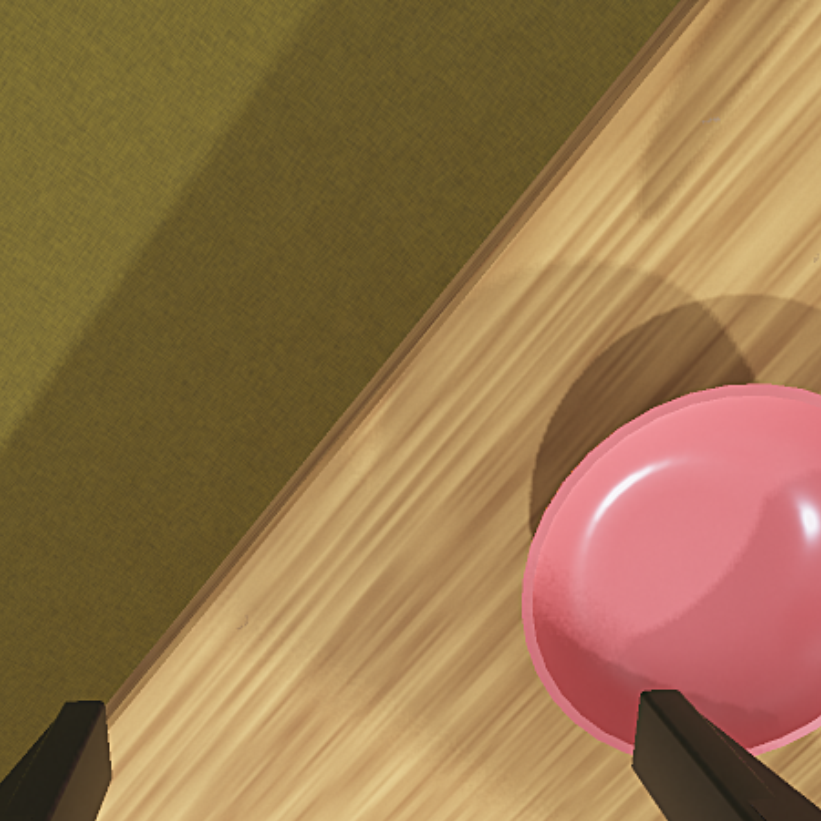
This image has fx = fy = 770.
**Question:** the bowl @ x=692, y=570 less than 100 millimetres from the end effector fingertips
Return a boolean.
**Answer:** false

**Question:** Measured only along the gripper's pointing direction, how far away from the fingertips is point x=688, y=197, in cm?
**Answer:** About 11.5 centimetres.

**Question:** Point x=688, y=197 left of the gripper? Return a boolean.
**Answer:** false

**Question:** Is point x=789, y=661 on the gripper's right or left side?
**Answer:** Going by the photo, right.

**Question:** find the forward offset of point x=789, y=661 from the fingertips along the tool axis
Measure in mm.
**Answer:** Approximately 101 millimetres.

